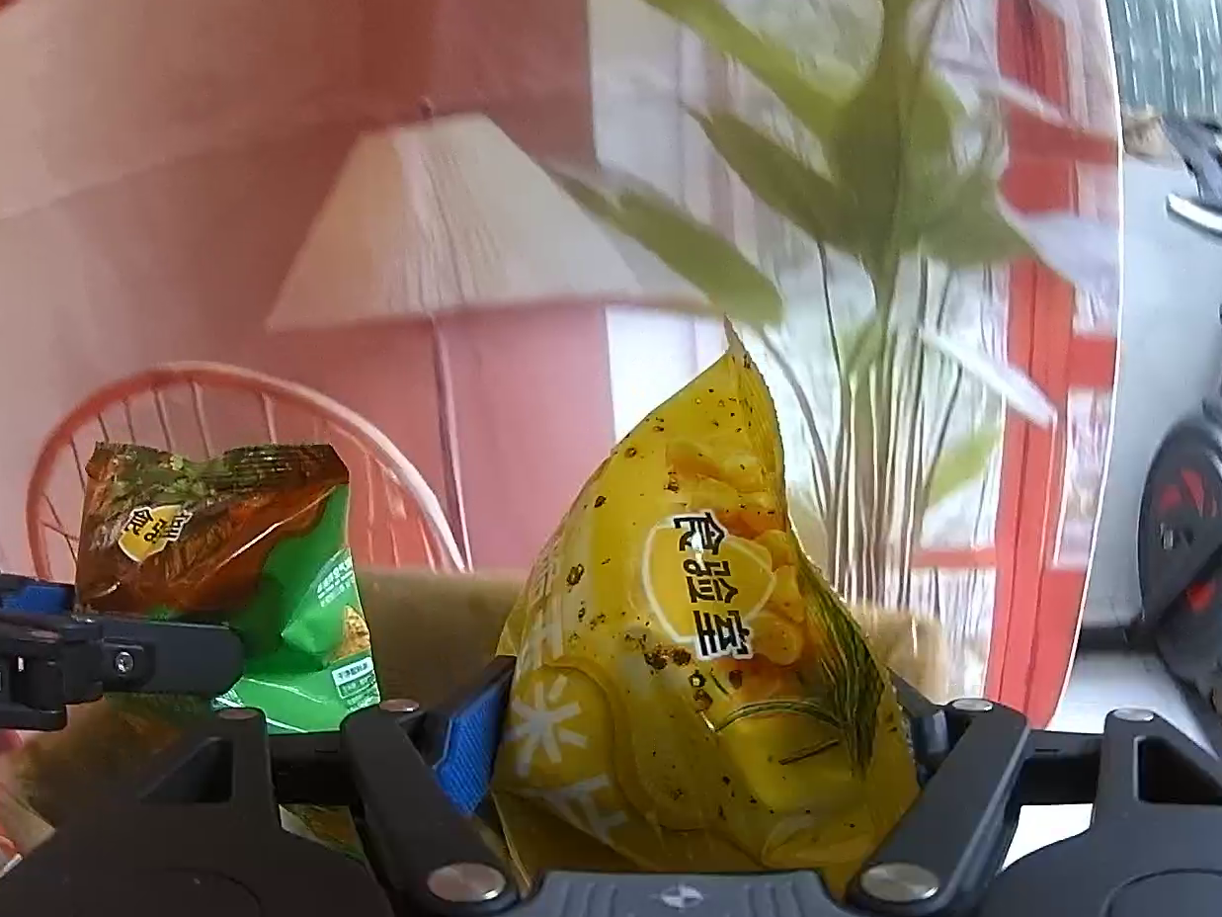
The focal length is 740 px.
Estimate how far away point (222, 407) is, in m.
0.43
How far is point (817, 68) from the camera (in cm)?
40.9
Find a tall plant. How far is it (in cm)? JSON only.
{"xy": [887, 164], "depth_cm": 43.3}
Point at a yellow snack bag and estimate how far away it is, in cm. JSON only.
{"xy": [700, 712], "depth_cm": 10.8}
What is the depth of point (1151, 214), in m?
1.22
